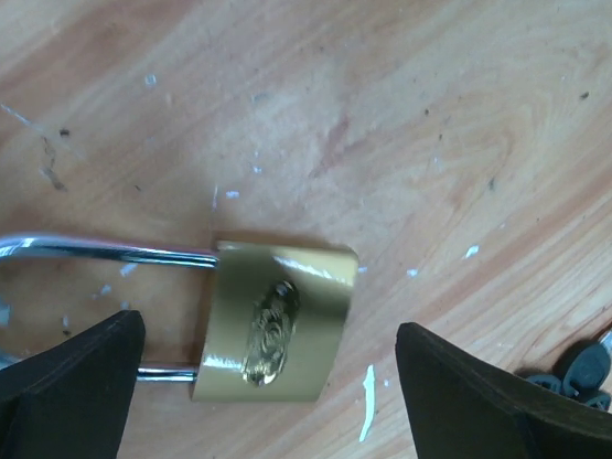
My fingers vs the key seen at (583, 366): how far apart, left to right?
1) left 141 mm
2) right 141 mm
2) right 141 mm
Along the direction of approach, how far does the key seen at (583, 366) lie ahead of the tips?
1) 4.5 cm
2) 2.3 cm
2) 2.3 cm
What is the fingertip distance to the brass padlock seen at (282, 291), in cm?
1.3 cm
